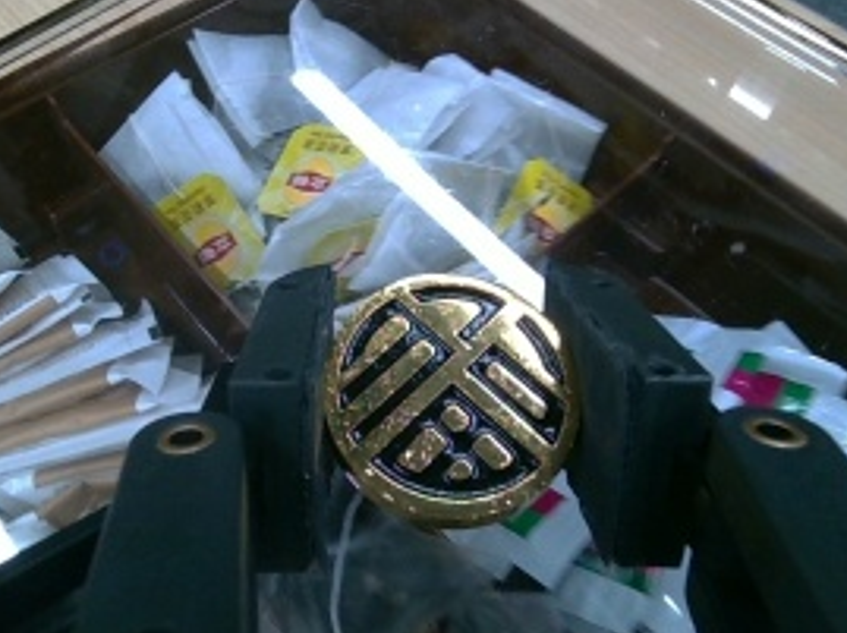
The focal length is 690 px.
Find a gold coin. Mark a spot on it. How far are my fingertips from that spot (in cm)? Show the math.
Where the fingertips would meet: at (436, 323), depth ≈ 11.2 cm
Gold coin: at (451, 404), depth ≈ 9.1 cm
Forward = object depth - fingertip depth = 9.1 - 11.2 = -2.1 cm
Right of the fingertips ≈ 0.0 cm
Down from the fingertips ≈ 0.9 cm
Distance = √(forward² + right² + down²) = √((-2.1)² + 0.0² + 0.9²) = 2.3 cm
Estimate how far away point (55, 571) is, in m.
0.063
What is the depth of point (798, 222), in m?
0.179
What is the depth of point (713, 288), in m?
0.211
